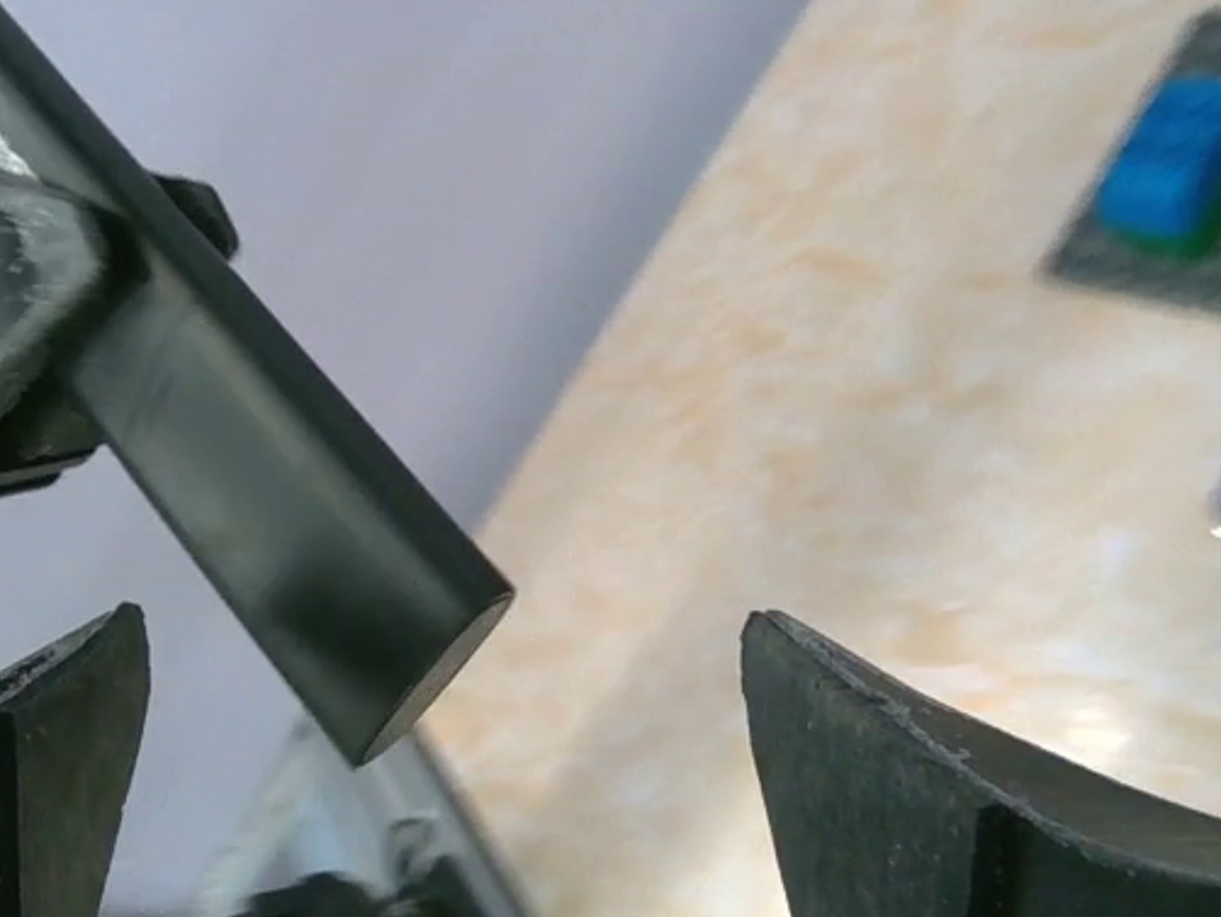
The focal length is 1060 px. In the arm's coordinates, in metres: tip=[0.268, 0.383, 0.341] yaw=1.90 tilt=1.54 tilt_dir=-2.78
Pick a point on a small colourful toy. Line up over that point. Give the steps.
Small colourful toy: pixel (1205, 132)
Spot straight below the gripper: (444, 631)
Error right in the picture ≈ 0.124 m
Error up in the picture ≈ 0.262 m
Picture right, in the arm's axes = (cos(yaw), sin(yaw)) = (cos(1.90), sin(1.90)) = (-0.323, 0.946)
Picture up, in the arm's axes = (-sin(yaw), cos(yaw)) = (-0.946, -0.323)
Move = error right * picture right + error up * picture up = 0.124 * (-0.323, 0.946) + 0.262 * (-0.946, -0.323) = (-0.288, 0.033) m
Target = tip + move = (0.268, 0.383) + (-0.288, 0.033) = (-0.020, 0.416) m
Length of the move = sqrt((-0.288)^2 + 0.033^2) = 0.290 m
Lined up to begin with (within 0.02 m)? 0.290 >= 0.02, so no
